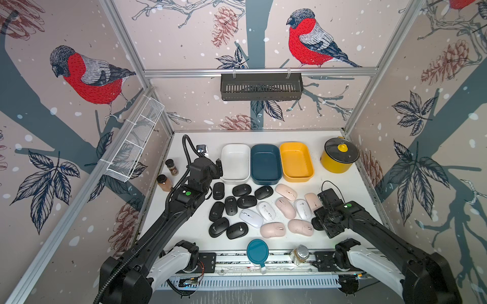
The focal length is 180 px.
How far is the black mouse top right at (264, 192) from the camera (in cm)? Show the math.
Opposite edges: (254, 195), (273, 189)
Real size ≈ 10.1 cm
Apparent size = √((273 − 254)² + (195 − 189)²) = 20 px
Depth = focal length × real size / apparent size = 180 × 10.1 / 20 = 90.9 cm
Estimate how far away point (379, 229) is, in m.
0.51
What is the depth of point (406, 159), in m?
0.76
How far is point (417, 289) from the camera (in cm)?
39.6
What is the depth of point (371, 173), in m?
1.02
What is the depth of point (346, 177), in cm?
101.1
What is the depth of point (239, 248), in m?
0.79
